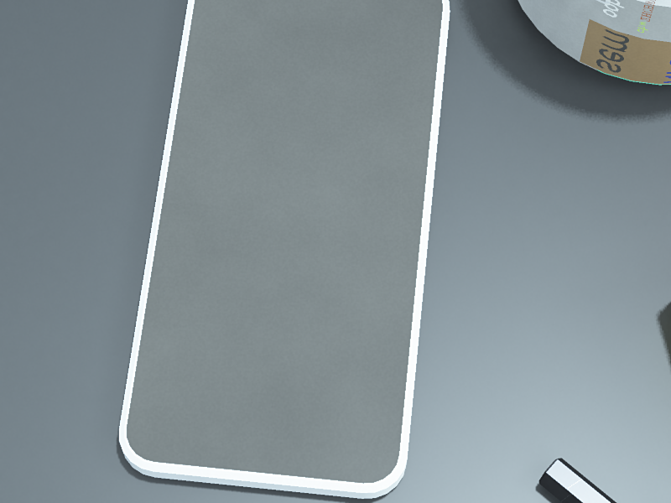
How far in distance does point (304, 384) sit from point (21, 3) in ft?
0.472

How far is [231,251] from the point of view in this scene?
1.630 ft

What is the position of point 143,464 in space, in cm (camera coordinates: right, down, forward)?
(-4.8, 5.4, 47.4)

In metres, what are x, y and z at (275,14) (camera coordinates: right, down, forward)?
(-0.017, -0.066, 0.526)

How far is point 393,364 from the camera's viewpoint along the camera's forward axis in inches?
19.05

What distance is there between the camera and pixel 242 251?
0.497m

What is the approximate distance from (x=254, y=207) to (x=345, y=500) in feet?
0.270

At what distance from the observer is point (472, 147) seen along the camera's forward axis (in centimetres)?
51.8

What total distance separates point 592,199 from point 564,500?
8.7cm

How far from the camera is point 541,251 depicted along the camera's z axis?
50.6 centimetres

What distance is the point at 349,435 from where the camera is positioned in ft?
1.562

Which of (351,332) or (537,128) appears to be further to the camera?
(537,128)

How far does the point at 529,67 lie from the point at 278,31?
0.071 meters

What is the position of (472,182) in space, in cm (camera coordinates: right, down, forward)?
(3.7, -1.9, 51.4)

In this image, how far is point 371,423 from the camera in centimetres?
47.7

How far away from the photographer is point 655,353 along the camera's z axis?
1.620 feet

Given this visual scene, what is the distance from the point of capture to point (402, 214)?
0.501 metres

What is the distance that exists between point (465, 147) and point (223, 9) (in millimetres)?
78

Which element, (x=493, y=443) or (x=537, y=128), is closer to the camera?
(x=493, y=443)

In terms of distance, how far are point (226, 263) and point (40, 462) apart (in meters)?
0.070

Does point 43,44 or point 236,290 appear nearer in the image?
point 236,290
